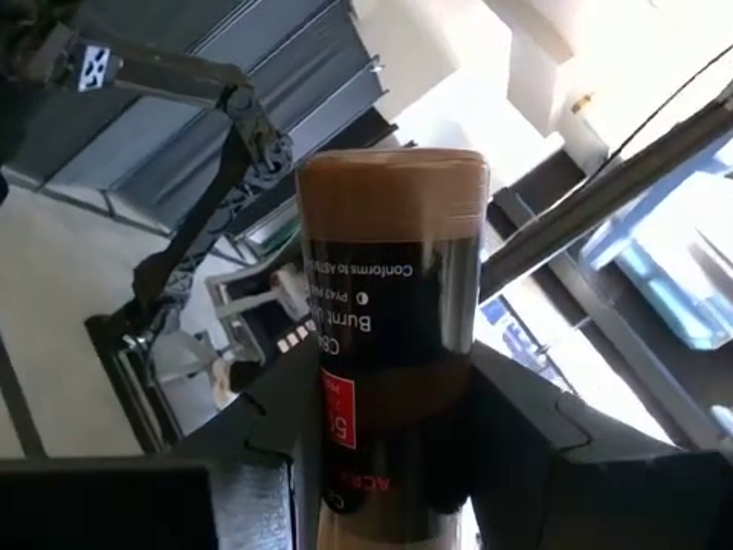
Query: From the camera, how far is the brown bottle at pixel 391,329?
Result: 0.08 meters
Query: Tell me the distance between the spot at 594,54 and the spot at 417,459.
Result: 4.19 meters
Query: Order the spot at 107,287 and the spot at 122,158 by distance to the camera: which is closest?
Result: the spot at 107,287
